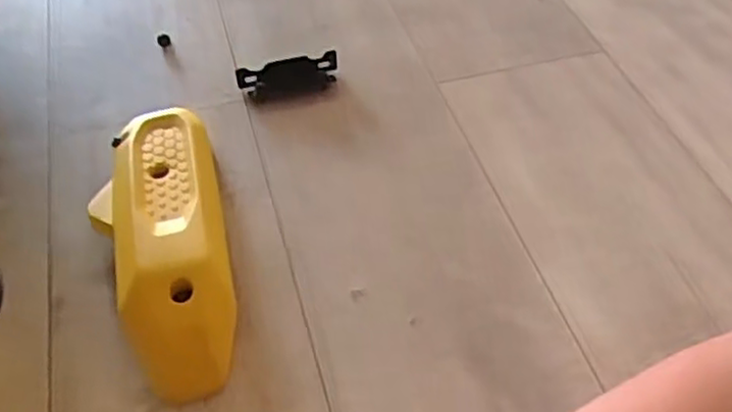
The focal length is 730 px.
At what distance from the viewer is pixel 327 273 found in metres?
0.622

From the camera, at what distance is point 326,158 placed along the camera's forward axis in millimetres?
702

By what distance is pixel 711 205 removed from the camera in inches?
26.77

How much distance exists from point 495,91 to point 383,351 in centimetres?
33.3

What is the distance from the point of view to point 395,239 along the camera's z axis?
0.651 meters

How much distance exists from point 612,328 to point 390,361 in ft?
0.596

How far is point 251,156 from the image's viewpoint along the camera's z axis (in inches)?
27.88

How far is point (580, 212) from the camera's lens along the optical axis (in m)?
0.676

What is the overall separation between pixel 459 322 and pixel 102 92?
44.7 cm

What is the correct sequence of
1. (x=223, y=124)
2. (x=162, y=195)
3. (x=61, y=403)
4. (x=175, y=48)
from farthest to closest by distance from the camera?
1. (x=175, y=48)
2. (x=223, y=124)
3. (x=162, y=195)
4. (x=61, y=403)

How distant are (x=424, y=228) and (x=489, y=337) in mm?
119

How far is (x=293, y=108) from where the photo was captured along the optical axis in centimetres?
75.5

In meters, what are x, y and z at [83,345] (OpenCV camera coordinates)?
(-0.225, 0.111, 0.581)

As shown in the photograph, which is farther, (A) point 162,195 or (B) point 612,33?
(B) point 612,33

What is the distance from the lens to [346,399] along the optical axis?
1.801 ft

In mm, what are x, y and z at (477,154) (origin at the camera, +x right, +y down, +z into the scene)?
(109, -50, 713)

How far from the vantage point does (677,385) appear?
0.975 ft

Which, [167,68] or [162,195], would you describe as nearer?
[162,195]

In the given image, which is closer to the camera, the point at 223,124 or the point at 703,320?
the point at 703,320

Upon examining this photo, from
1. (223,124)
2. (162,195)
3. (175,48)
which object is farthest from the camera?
(175,48)

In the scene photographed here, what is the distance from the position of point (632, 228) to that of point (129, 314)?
17.27 inches

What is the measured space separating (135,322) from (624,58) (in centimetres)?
59.9

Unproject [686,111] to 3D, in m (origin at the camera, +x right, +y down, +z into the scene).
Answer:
(0.344, -0.101, 0.782)
